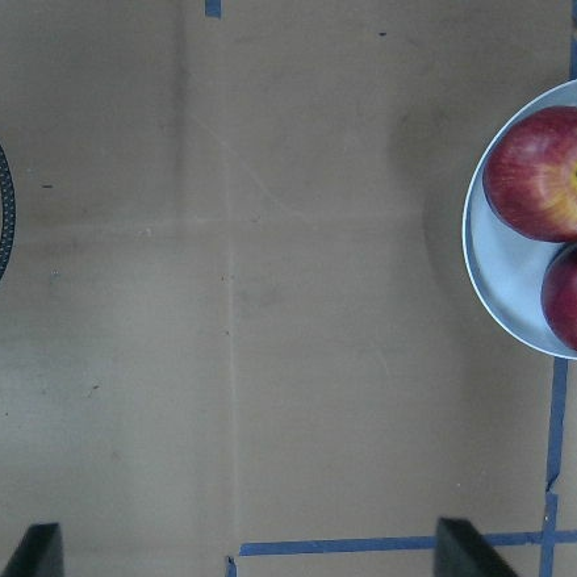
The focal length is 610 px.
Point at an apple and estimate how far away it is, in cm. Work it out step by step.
Location: (552, 170)
Opposite edges: (550, 107), (550, 241)
Size in pixels = 241 - 107 = 134 px
Physical size: about 7.7 cm
Distance = focal length * physical size / size in pixels = 610 * 7.7 / 134 = 35.1 cm
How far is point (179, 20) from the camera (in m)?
0.389
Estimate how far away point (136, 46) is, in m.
0.391
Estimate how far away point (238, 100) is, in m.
0.397
